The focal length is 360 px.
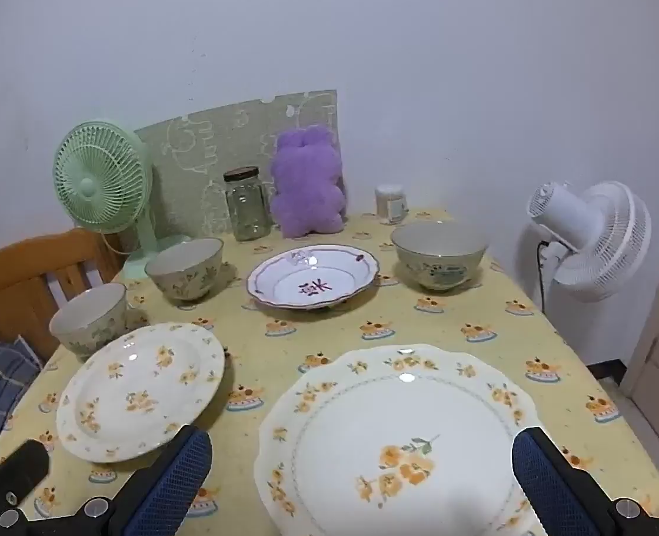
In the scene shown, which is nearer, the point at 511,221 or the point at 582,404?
the point at 582,404

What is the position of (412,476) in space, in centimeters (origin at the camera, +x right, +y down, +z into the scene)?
(5.9, 15.0, 22.6)

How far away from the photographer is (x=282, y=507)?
195mm

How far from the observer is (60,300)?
0.84 m

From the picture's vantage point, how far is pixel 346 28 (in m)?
0.63

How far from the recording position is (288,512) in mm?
194

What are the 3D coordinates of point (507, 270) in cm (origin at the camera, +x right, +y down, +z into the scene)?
(46.4, -0.6, 87.2)

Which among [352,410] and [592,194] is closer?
[352,410]

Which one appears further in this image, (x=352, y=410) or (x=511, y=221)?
(x=511, y=221)

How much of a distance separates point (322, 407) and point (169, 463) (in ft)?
0.73

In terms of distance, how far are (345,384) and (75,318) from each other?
0.41m

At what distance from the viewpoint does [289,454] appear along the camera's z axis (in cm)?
24.4

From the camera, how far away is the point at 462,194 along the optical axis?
2.587 feet

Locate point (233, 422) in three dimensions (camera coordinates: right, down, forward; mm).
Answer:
(-91, 138, 304)

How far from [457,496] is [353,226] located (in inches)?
22.37

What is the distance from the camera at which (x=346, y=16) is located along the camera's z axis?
61.9 cm

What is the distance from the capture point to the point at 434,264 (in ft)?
1.35

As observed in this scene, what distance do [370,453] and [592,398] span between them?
22.1cm

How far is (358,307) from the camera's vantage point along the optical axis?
0.45 meters

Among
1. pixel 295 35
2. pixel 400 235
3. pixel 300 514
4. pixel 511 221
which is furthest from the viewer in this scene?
pixel 511 221

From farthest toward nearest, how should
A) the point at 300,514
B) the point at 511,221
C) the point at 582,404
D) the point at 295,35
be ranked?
the point at 511,221
the point at 295,35
the point at 582,404
the point at 300,514

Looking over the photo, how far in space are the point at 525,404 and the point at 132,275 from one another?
27.42 inches

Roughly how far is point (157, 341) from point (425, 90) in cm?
68.2
